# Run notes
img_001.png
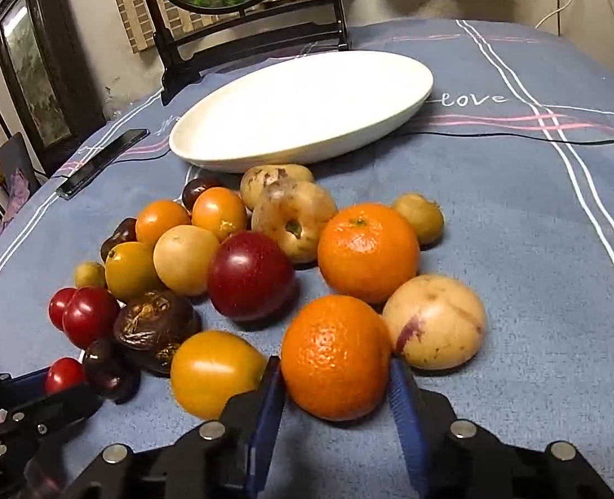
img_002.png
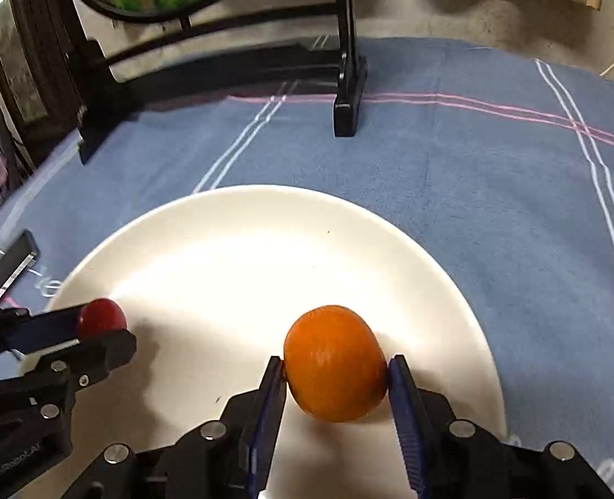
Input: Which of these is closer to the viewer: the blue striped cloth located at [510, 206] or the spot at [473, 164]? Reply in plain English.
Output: Going with the blue striped cloth located at [510, 206].
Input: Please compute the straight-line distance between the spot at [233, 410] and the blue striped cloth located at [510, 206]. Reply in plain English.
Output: That's roughly 0.195 m.
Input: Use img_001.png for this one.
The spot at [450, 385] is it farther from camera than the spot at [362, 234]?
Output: nope
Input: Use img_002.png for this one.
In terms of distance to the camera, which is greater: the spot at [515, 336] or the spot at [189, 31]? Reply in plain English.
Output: The spot at [189, 31] is farther.
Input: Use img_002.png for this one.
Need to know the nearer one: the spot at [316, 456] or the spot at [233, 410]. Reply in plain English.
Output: Should be the spot at [233, 410].
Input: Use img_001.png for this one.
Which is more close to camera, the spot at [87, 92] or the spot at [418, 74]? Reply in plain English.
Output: The spot at [418, 74], by the look of it.
